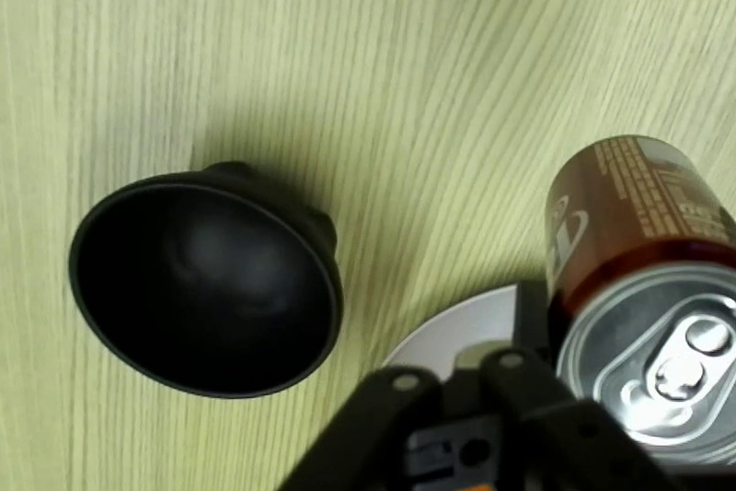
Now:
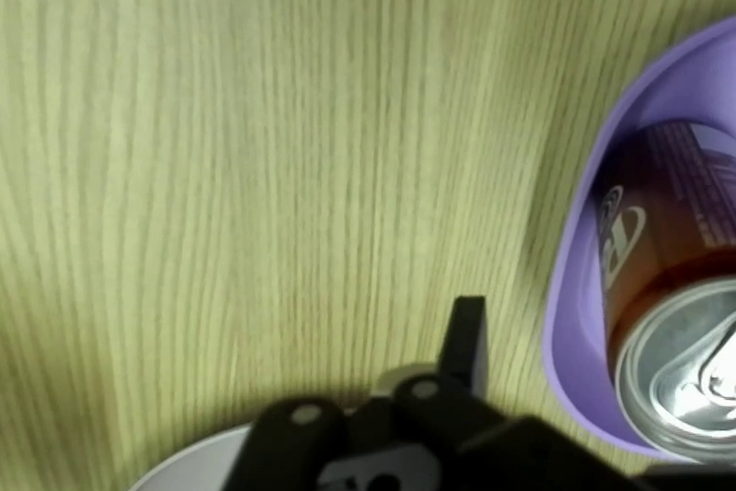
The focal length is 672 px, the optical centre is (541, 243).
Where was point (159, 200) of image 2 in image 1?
[522, 98]
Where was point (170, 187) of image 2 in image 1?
[533, 89]
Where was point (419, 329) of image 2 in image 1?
hidden
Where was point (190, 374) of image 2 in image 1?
[488, 239]
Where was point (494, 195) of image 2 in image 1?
out of view
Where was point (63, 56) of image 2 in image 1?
out of view
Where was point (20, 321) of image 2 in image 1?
[383, 179]
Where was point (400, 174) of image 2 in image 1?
[696, 101]
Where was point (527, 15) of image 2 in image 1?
out of view
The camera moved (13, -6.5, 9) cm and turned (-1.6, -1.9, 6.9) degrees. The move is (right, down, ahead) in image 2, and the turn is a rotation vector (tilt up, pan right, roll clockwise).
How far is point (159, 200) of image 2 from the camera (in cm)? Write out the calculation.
Same point in image 1: (522, 98)
Lens distortion: small
Corrected for the turn = (522, 98) rotated by (1.6, 1.9, -6.9) degrees = (526, 80)
Disparity in x = 526 - 159 = 367 px
Pixels from centre = 526 - 541 = -15 px
Depth = (focal length × move right - pixels from centre × move ahead) / disparity = (672 × 13 - (-15) × 9) / 367 = (8736 - (-135)) / 367 = 8871 / 367 = 24.2 cm
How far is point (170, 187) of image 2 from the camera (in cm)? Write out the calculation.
Same point in image 1: (533, 89)
Lens distortion: small
Corrected for the turn = (533, 89) rotated by (1.6, 1.9, -6.9) degrees = (536, 70)
Disparity in x = 536 - 170 = 366 px
Pixels from centre = 536 - 541 = -5 px
Depth = (focal length × move right - pixels from centre × move ahead) / disparity = (672 × 13 - (-5) × 9) / 366 = (8736 - (-45)) / 366 = 8781 / 366 = 24.0 cm
